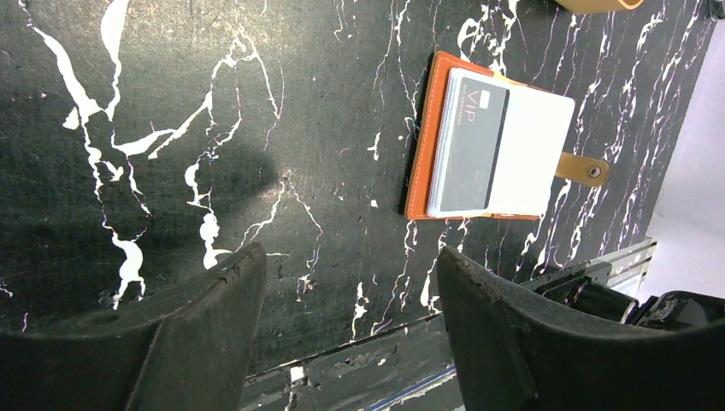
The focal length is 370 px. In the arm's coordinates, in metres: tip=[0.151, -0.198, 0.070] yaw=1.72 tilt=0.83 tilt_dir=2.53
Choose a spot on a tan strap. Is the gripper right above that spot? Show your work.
Tan strap: at (585, 170)
Spot straight below the gripper: (285, 216)
Error right in the picture ~ 0.250 m
Error up in the picture ~ 0.000 m
Picture right, in the arm's axes = (cos(yaw), sin(yaw)) = (cos(1.72), sin(1.72)) = (-0.149, 0.989)
Picture up, in the arm's axes = (-sin(yaw), cos(yaw)) = (-0.989, -0.149)
Move = error right * picture right + error up * picture up = 0.250 * (-0.149, 0.989) + 0.000 * (-0.989, -0.149) = (-0.037, 0.247) m
Target = tip + move = (0.151, -0.198) + (-0.037, 0.247) = (0.114, 0.049) m
Distance to move = sqrt((-0.037)**2 + 0.247**2) = 0.250 m
Lined up (within 0.02 m)? 0.250 >= 0.02, so no
